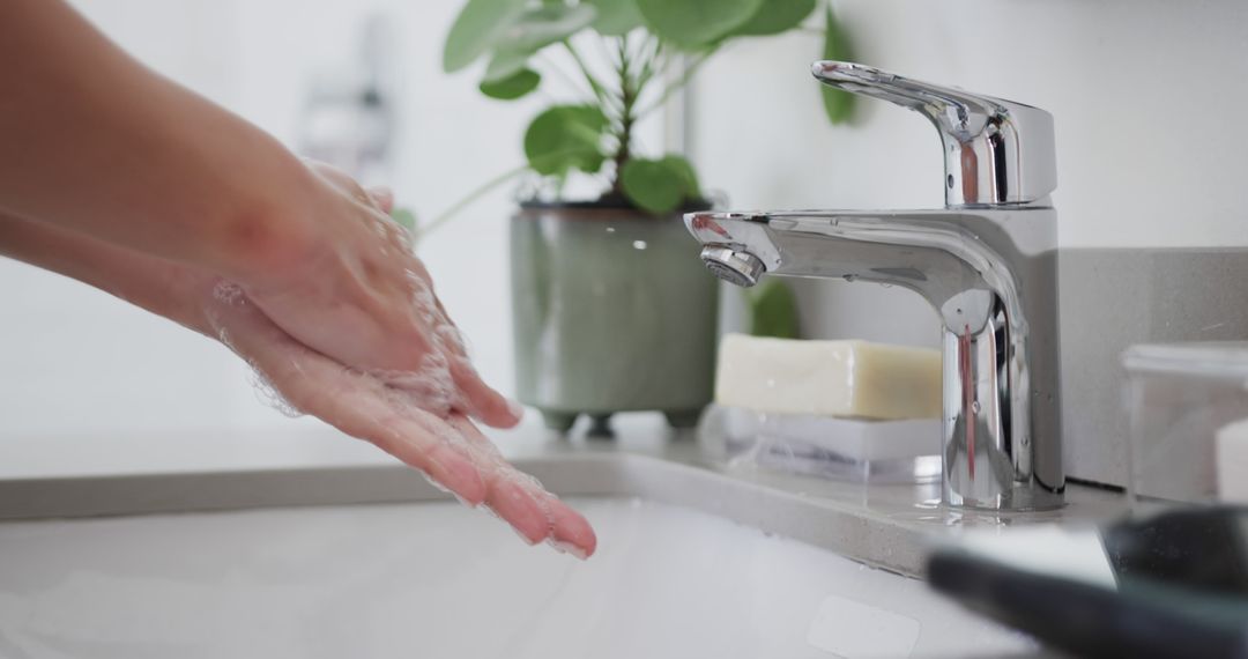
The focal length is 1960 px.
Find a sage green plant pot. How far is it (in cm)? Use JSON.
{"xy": [609, 315], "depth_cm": 91.9}
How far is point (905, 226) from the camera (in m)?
0.687
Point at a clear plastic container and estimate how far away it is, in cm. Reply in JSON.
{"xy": [824, 444], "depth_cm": 77.9}
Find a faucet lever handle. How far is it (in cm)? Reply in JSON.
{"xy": [968, 134], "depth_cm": 69.3}
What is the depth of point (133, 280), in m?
0.687
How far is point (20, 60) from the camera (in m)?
0.533
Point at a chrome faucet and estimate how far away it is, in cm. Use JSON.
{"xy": [951, 275], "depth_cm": 70.0}
